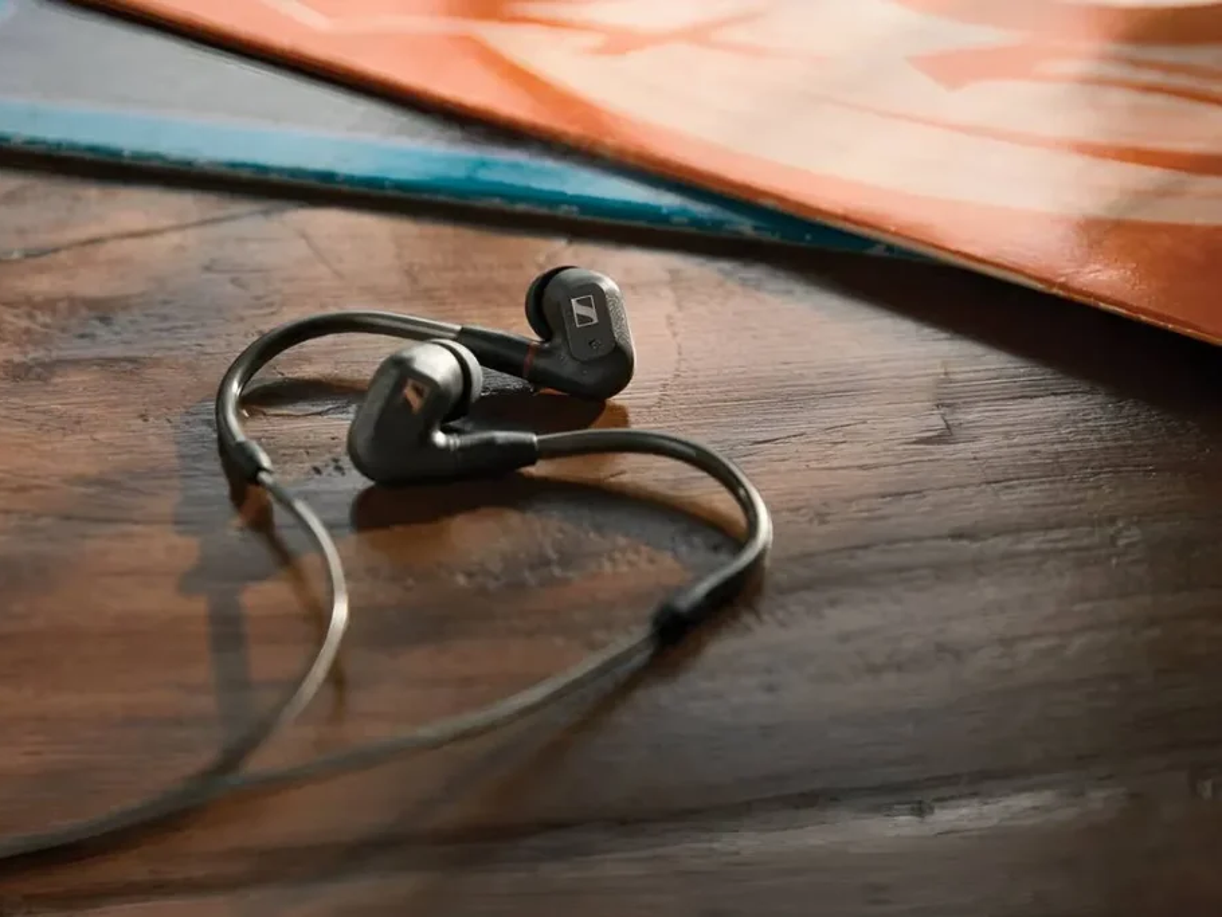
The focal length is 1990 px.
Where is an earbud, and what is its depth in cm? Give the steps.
Location: (422, 415)
Endpoints: (363, 402), (537, 451)
Size in the image = sqrt((537 - 363)^2 + (451 - 402)^2) = 181 px
Physical size ≈ 2.7 cm
Depth = focal length * physical size / size in the image = 1990 * 2.7 / 181 = 29.7 cm
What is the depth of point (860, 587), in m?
0.29
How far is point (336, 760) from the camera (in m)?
0.27
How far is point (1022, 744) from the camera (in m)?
0.27
